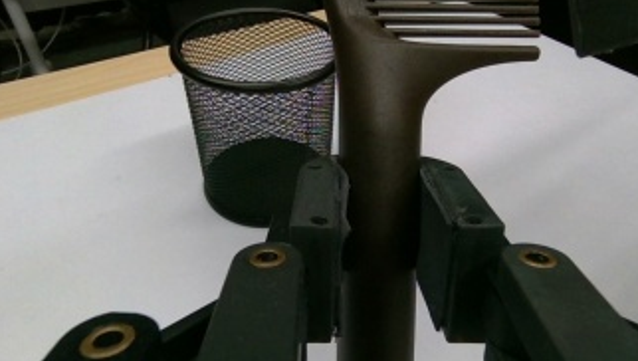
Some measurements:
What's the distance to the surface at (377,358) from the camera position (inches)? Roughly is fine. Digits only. 4
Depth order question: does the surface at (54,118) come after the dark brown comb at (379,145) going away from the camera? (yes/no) Yes
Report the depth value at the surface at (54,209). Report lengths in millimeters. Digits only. 272
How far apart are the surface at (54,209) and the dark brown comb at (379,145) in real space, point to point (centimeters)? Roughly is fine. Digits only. 26
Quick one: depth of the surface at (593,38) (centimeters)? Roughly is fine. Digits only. 15
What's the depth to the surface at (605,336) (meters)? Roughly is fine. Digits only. 0.05
